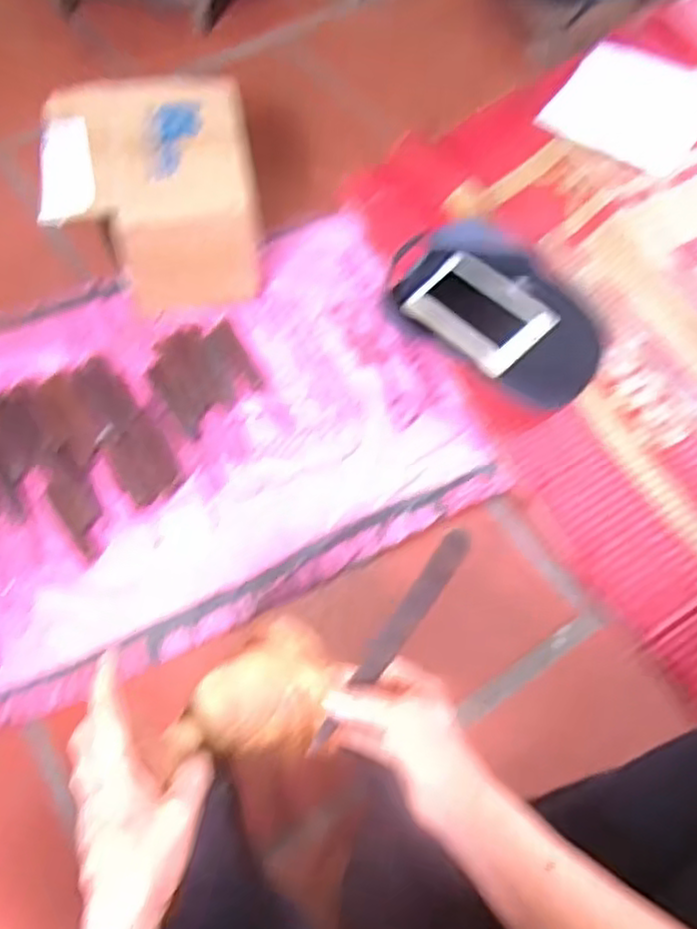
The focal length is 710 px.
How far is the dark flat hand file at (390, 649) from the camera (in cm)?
53.0
